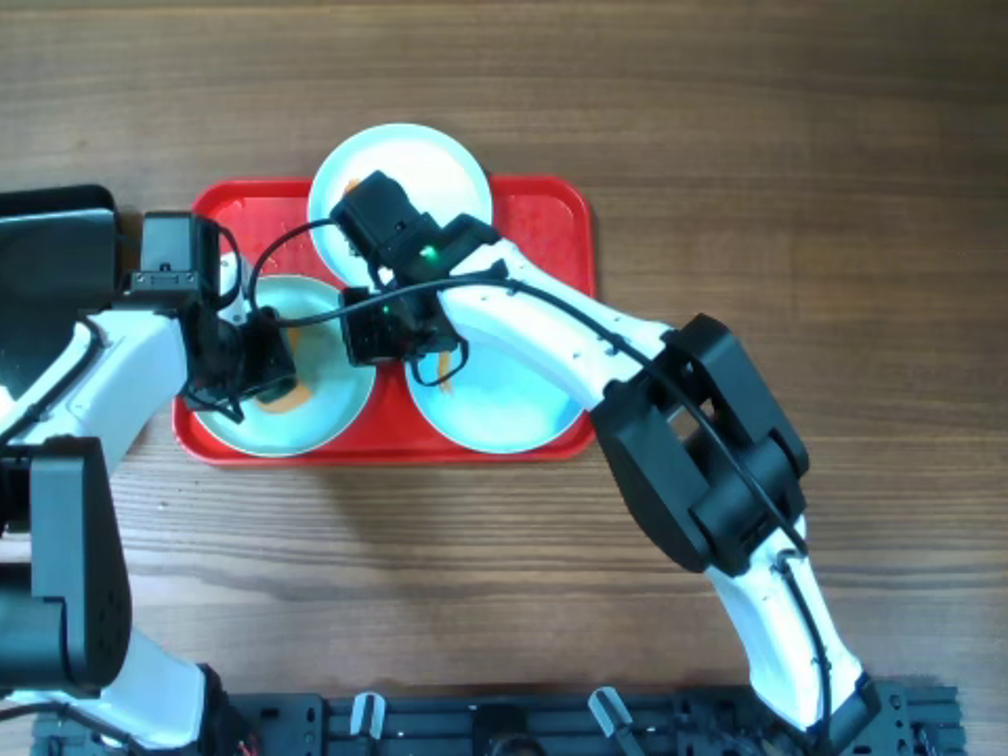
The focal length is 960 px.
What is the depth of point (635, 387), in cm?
52.0
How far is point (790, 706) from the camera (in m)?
0.660
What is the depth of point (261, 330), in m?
0.823
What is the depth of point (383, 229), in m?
0.727
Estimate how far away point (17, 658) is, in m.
0.448
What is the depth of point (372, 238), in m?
0.745
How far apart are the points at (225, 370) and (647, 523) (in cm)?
37.2
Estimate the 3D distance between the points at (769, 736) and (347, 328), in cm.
46.2
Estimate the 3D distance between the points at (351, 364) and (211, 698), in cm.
29.5
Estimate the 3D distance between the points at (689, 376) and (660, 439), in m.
0.062
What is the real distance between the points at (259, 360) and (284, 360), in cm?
2.3
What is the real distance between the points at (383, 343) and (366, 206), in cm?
14.7
